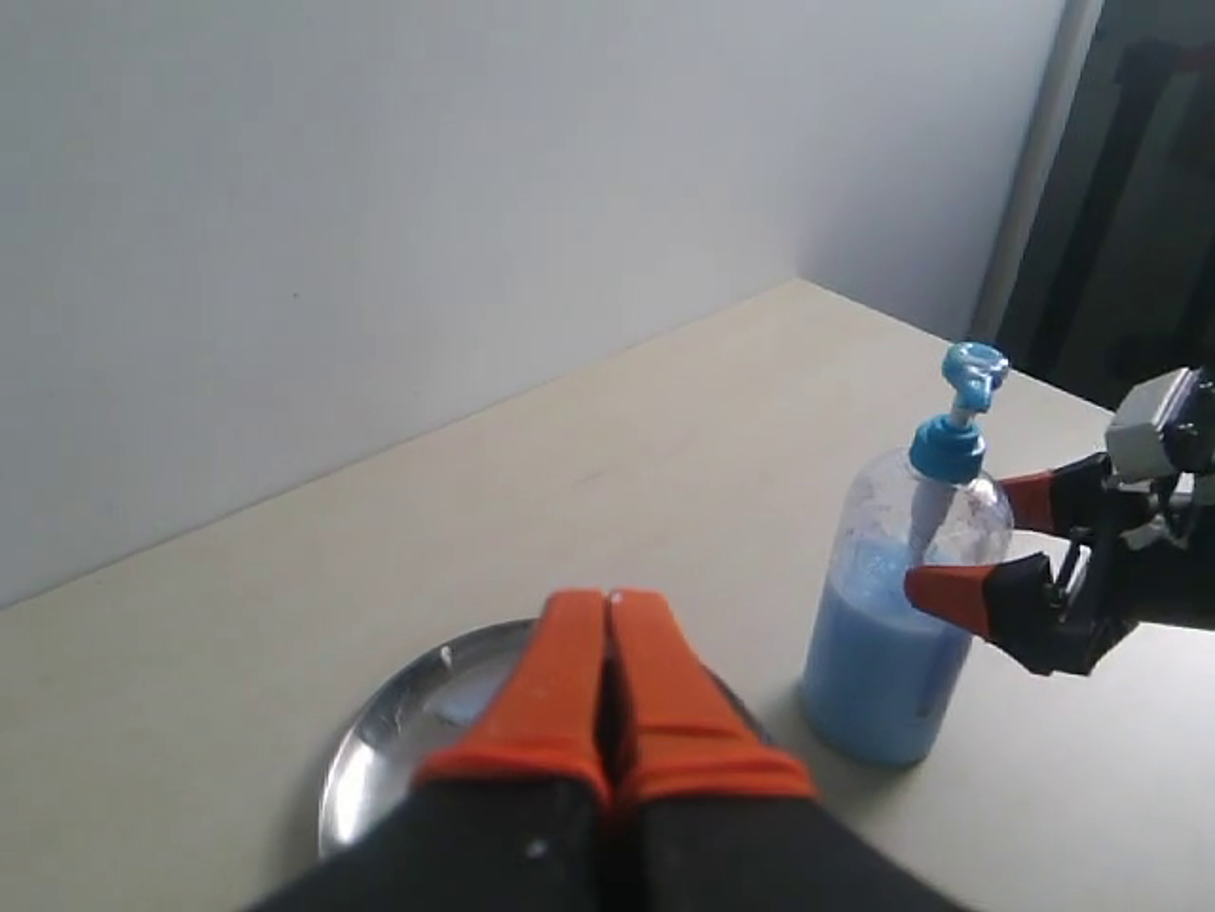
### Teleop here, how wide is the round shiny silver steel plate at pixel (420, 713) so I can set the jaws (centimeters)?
5.0cm

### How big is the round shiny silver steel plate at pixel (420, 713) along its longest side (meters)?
0.167m

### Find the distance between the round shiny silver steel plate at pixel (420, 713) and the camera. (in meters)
0.576m

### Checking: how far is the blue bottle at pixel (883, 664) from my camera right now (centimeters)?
52.0cm

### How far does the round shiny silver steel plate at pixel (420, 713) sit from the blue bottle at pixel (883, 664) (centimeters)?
27.7cm

